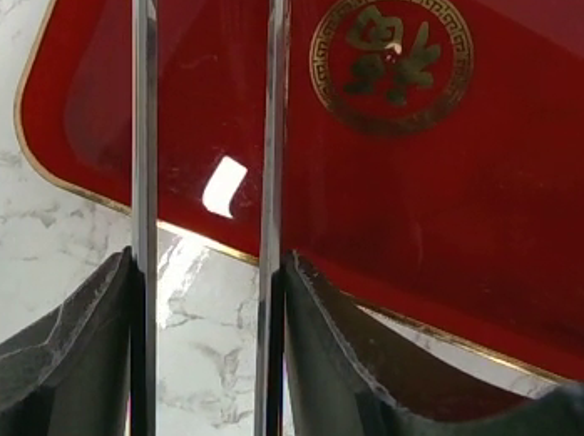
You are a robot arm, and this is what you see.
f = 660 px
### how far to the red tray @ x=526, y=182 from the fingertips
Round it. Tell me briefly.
5 inches.

